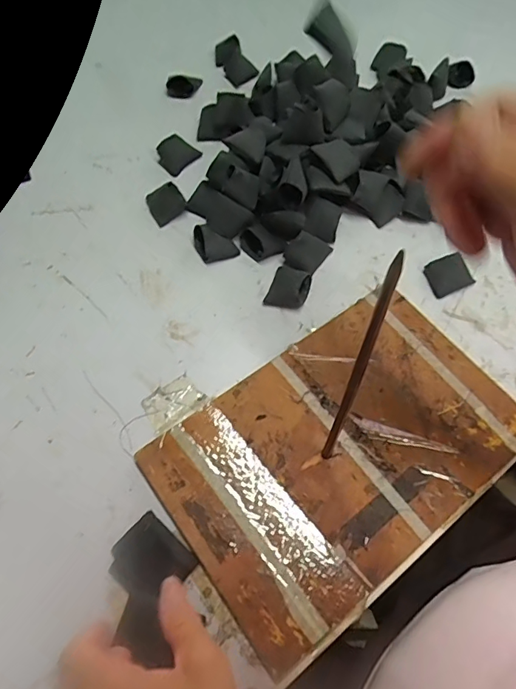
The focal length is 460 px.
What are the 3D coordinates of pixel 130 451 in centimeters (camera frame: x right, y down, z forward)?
(-10.2, 8.5, 36.7)

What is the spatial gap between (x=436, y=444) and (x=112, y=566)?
10.14 inches

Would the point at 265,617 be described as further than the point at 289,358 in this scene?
No

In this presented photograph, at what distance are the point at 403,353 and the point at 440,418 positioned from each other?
2.43 inches

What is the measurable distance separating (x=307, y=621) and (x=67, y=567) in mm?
172

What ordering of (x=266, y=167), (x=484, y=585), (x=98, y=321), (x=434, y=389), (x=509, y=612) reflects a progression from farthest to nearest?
(x=266, y=167) > (x=98, y=321) > (x=434, y=389) > (x=484, y=585) > (x=509, y=612)

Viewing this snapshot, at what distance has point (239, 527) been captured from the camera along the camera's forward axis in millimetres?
331

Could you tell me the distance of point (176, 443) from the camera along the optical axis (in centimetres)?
35.9

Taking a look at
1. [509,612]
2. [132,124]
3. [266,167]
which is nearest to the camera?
[509,612]

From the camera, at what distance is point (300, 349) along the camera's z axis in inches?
15.75

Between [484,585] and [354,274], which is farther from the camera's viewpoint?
[354,274]

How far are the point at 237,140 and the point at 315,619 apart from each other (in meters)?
0.414

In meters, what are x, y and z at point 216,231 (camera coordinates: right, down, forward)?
(-0.041, -0.111, 0.455)

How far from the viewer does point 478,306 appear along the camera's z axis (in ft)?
1.425

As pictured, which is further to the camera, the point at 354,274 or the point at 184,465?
the point at 354,274

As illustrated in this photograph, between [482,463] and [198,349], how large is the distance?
0.248 meters

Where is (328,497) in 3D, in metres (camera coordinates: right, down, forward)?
(0.052, 0.114, 0.342)

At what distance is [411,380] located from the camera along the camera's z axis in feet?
1.269

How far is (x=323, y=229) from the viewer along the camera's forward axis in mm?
467

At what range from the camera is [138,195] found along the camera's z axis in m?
0.496

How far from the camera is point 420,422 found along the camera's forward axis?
37.1cm

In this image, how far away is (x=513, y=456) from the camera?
0.359m

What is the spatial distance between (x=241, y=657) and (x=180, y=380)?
8.11 inches
